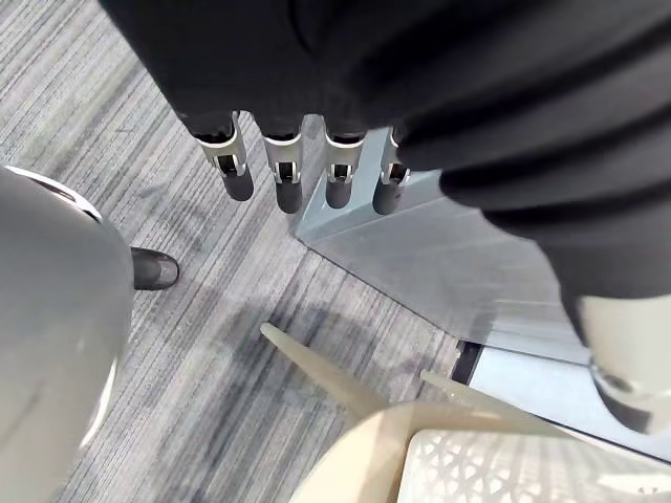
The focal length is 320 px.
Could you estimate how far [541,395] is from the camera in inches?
25.02

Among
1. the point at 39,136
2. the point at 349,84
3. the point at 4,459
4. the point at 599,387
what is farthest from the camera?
the point at 39,136

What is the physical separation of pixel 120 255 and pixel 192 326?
0.449 meters

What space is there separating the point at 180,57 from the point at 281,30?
2.4cm

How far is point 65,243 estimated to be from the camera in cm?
13.2

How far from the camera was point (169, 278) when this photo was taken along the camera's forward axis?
1.781 ft

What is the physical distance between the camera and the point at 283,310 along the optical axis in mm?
641

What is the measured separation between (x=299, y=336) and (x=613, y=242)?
61.2cm

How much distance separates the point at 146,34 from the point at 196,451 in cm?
68.6

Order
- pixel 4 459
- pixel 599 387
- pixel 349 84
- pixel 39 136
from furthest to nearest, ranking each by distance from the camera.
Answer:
pixel 39 136
pixel 599 387
pixel 4 459
pixel 349 84

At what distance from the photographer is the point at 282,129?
4.87 inches

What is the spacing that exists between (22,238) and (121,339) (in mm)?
65

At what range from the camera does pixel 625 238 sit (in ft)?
0.272

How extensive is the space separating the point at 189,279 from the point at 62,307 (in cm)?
48.5

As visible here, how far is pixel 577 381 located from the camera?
23.58 inches

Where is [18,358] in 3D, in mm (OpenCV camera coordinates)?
(-109, 32, 105)

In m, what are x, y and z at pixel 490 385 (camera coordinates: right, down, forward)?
(0.334, 0.281, 0.731)

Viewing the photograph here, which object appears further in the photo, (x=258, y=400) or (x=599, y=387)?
(x=258, y=400)

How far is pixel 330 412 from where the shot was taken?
26.74 inches

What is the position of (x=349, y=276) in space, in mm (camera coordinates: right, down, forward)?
(12, 31, 697)

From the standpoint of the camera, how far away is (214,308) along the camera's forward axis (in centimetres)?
59.1

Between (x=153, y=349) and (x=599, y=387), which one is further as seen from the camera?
(x=153, y=349)

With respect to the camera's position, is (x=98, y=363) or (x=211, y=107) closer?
(x=211, y=107)
